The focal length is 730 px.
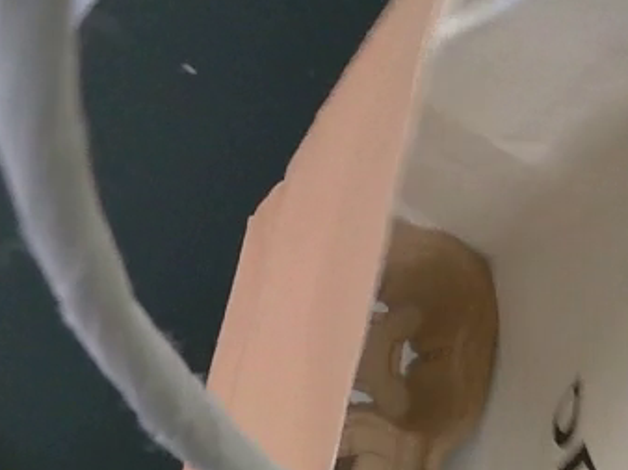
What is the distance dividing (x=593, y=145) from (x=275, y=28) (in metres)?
0.384

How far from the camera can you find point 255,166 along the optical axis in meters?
0.519

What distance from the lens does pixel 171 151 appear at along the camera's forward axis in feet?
1.818

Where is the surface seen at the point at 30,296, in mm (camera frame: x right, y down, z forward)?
(-205, 45, 524)

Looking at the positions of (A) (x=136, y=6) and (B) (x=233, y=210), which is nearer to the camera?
(B) (x=233, y=210)

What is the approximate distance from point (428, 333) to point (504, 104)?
111 mm

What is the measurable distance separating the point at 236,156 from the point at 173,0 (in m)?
0.204

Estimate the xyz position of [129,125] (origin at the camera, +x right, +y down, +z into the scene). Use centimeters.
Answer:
(-14.6, -8.6, 58.5)

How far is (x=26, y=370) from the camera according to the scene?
48.9 cm

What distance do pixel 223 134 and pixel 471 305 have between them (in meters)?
0.286

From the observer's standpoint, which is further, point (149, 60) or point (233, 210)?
point (149, 60)

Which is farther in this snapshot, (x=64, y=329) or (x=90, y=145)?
(x=90, y=145)

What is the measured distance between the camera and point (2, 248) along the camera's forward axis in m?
0.560

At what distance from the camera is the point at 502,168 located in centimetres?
28.0

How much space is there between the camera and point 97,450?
1.441ft

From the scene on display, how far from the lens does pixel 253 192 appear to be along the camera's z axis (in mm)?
506

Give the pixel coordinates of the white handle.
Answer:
[73, 227]

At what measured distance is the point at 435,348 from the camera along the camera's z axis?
31.8 cm
